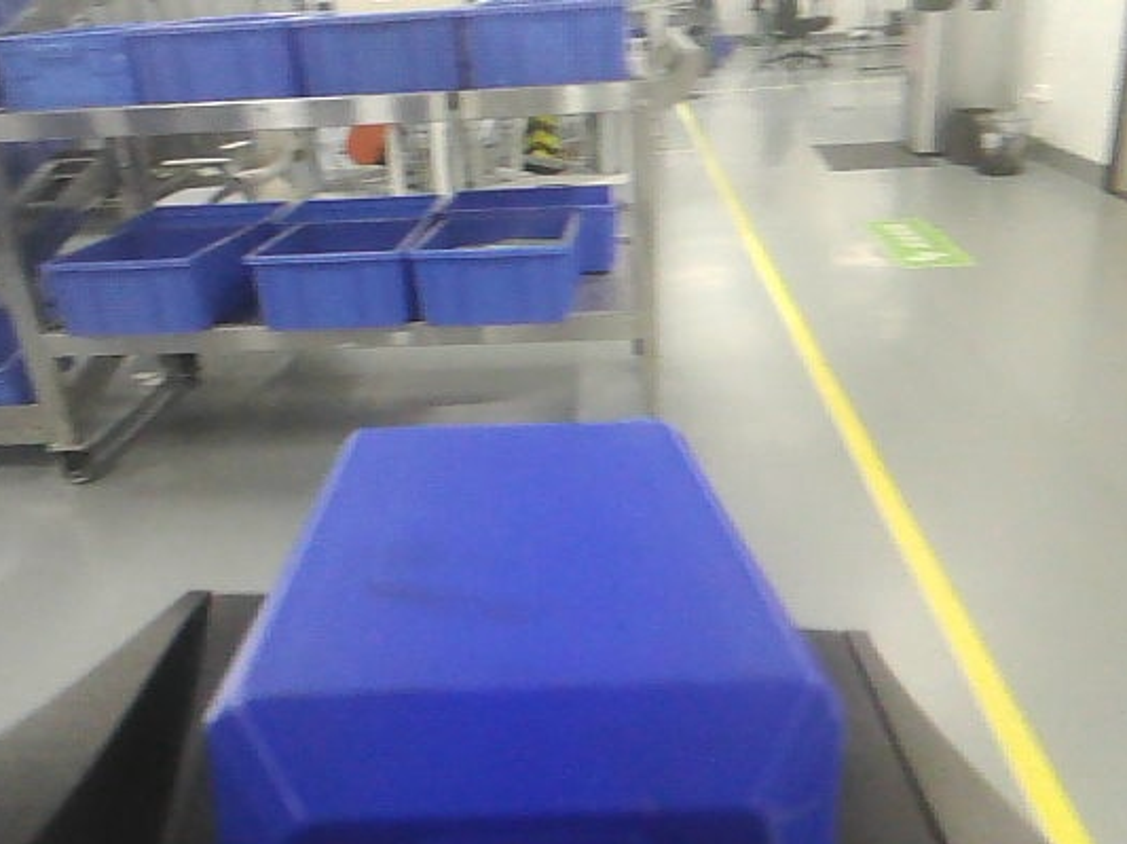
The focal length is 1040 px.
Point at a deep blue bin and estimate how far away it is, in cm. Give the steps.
Position in the image: (525, 735)
Endpoints: (210, 718), (838, 718)
Size in the image = 838 − 210 = 628 px
Actual size ≈ 4.4 cm
Depth = focal length × actual size ÷ size in the image = 1040 × 4.4 ÷ 628 = 7.3 cm
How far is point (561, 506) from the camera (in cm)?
10.2
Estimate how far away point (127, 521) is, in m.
2.423
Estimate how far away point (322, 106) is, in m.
2.264
